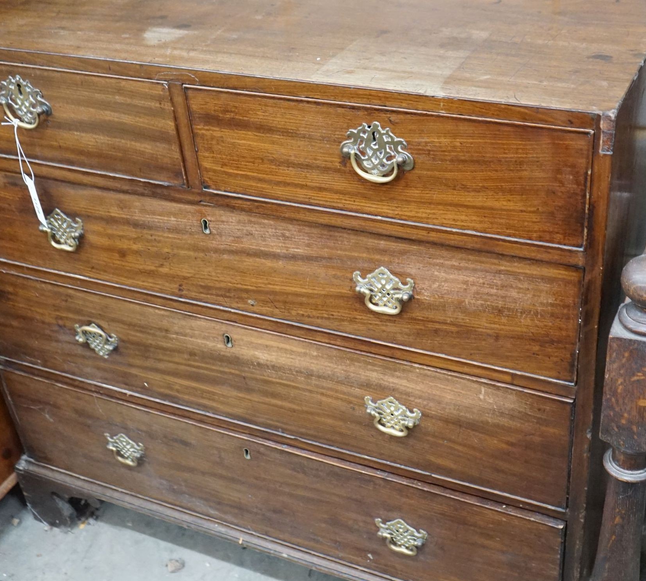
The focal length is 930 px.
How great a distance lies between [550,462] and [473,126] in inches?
19.7

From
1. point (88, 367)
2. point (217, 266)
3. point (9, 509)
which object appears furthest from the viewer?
point (9, 509)

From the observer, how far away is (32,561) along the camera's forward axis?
1884 millimetres

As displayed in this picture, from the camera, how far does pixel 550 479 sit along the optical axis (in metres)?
1.30

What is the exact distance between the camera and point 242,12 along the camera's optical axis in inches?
51.5

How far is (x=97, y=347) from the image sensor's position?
1.56 metres

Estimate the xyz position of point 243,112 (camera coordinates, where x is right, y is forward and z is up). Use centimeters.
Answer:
(-10, 116, 22)

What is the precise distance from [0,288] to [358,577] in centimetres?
80

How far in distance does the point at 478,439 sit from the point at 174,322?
50 cm

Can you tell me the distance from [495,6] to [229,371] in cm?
67

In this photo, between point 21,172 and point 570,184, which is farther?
point 21,172

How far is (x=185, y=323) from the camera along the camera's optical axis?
1.44m

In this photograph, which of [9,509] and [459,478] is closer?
[459,478]

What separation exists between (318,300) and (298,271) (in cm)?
5

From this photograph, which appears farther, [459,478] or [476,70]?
[459,478]

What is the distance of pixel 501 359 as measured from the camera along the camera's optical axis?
3.97 feet

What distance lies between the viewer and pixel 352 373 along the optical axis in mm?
1347

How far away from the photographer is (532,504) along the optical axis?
1.34 meters

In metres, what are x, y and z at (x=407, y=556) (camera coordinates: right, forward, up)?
(0.14, 1.54, -0.44)

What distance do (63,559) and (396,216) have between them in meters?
1.16

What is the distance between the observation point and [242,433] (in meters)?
1.54

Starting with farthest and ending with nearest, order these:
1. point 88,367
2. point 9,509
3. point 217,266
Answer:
1. point 9,509
2. point 88,367
3. point 217,266

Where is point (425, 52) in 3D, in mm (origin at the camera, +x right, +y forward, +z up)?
(124, 1134, 289)
